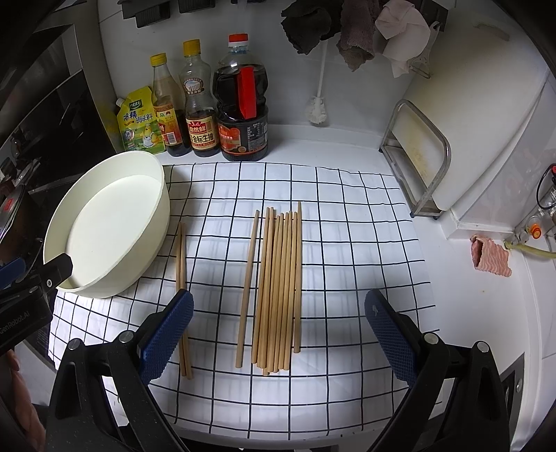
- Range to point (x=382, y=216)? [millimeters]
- around 344 millimeters
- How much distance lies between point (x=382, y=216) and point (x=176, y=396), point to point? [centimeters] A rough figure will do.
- around 42 centimeters
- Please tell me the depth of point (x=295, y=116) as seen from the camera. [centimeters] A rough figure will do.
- around 42 centimeters
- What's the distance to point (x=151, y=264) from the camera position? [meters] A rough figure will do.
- around 0.29 meters
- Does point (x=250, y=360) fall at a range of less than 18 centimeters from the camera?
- no
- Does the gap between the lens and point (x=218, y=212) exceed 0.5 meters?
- no
